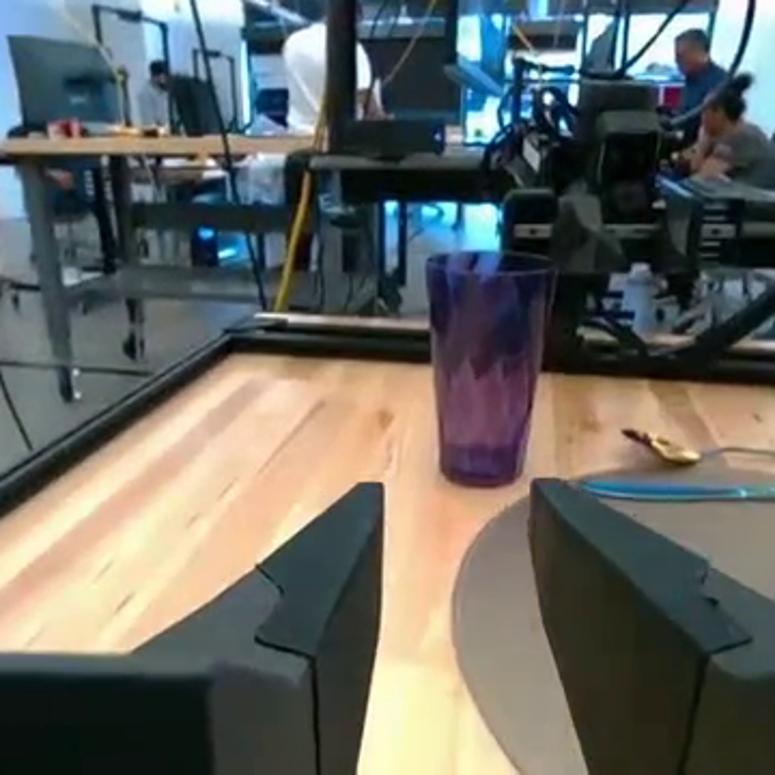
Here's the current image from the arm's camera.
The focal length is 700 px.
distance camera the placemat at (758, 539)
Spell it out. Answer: Forty-four centimetres
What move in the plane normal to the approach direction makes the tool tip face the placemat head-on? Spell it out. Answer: Twenty-two centimetres right; eighteen centimetres down
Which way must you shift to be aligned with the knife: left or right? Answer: Right
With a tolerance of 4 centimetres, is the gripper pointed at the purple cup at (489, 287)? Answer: No
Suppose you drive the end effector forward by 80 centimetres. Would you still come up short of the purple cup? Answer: No
